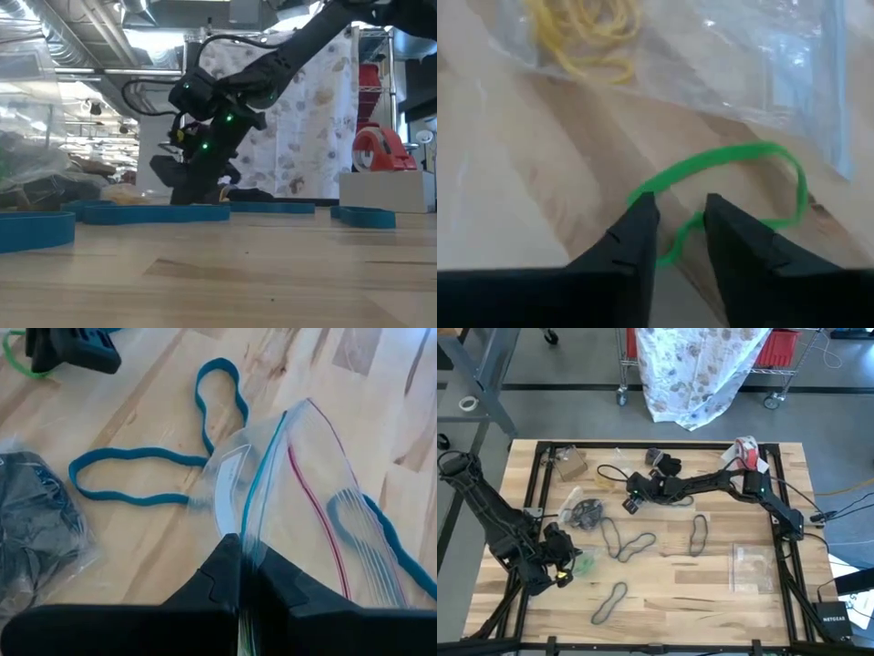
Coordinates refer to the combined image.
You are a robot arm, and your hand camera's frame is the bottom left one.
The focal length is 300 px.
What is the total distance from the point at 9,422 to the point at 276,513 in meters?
0.286

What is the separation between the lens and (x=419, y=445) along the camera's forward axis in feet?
1.048

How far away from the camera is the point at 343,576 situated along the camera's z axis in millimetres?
258

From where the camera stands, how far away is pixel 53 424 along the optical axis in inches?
11.60

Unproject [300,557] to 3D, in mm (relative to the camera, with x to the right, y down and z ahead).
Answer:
(72, 57, 262)

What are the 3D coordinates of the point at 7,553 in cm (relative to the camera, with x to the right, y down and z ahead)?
(-15.0, 4.4, 19.9)

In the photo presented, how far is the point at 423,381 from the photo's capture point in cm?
35.7

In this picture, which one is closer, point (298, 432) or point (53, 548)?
point (53, 548)

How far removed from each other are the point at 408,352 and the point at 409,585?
28.5 cm

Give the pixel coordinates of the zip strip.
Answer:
(248,533)

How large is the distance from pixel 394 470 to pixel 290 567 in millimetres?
281

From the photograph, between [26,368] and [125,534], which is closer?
[125,534]

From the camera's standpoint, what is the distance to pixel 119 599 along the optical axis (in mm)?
235

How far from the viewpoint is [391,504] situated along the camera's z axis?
289 millimetres

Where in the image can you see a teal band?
(400, 551)

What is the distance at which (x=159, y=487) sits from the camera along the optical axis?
0.907 feet

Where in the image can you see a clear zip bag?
[309, 483]

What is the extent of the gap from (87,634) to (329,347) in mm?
414

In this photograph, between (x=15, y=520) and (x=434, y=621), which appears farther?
(x=15, y=520)

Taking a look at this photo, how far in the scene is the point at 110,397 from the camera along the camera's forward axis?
0.314 m
